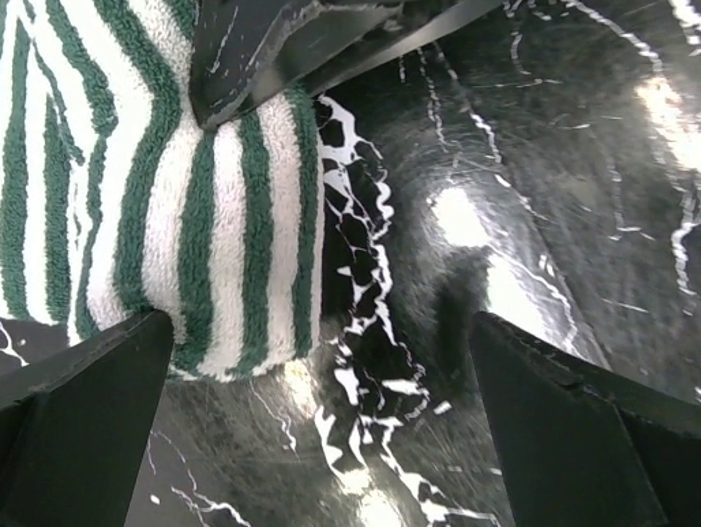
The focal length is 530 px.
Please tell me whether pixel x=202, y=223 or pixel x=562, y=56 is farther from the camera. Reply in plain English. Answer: Pixel x=562, y=56.
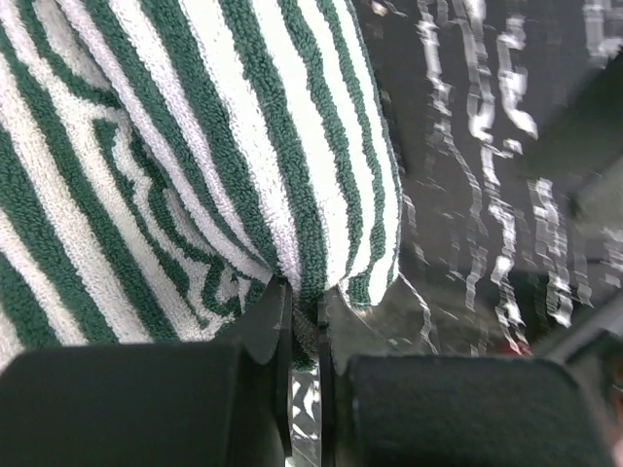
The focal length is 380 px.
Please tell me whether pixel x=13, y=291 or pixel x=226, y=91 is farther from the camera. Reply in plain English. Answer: Pixel x=13, y=291.
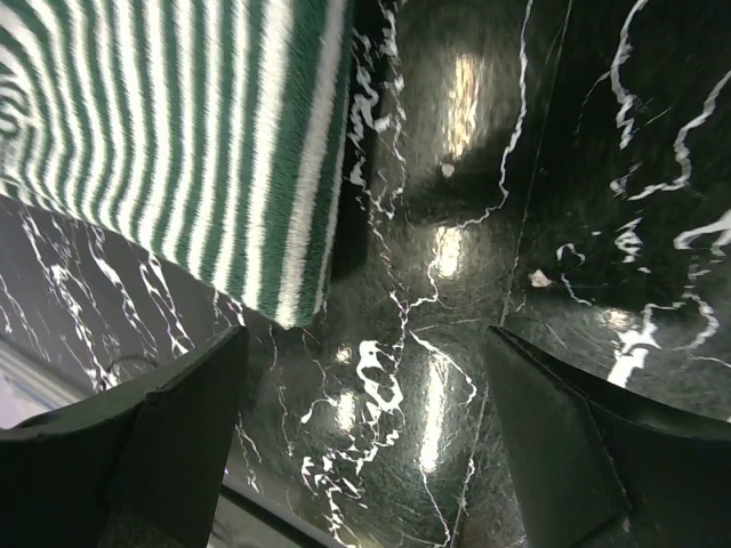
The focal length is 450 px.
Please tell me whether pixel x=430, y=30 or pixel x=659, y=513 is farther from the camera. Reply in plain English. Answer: Pixel x=430, y=30.
